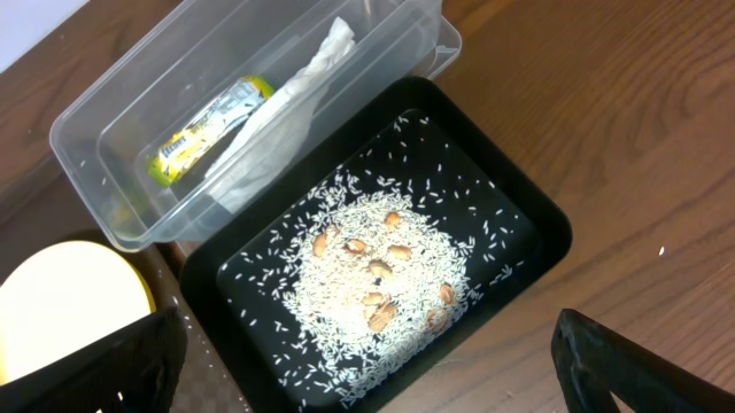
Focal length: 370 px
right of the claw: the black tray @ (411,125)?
Yep.
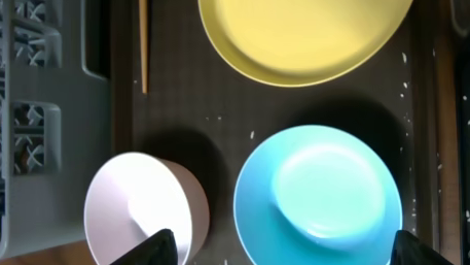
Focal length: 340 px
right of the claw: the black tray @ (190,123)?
Nope.
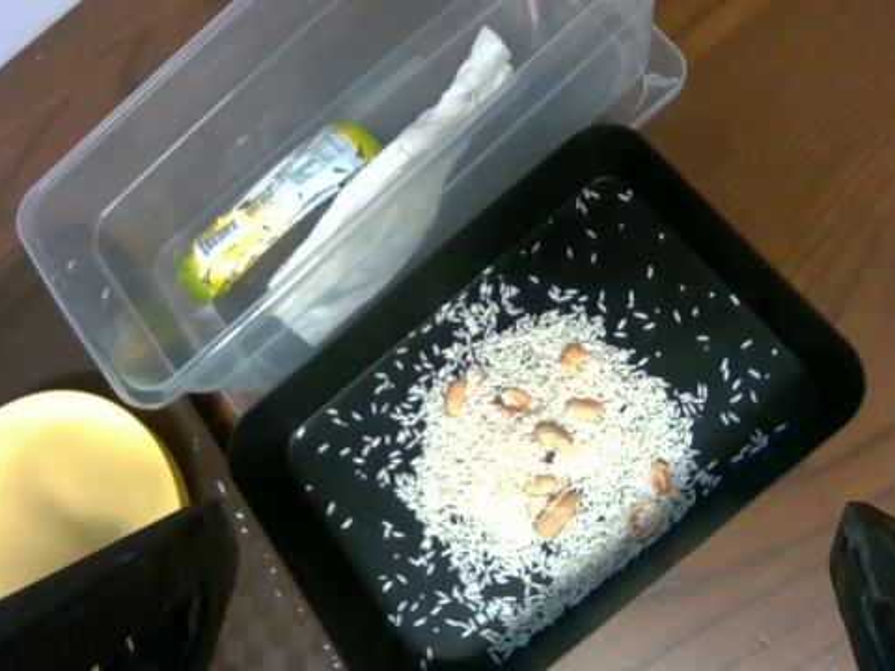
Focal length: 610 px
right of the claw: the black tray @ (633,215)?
Yep.
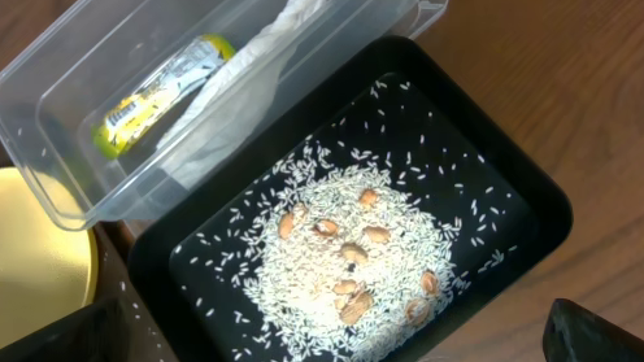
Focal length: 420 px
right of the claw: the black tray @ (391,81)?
Yep.
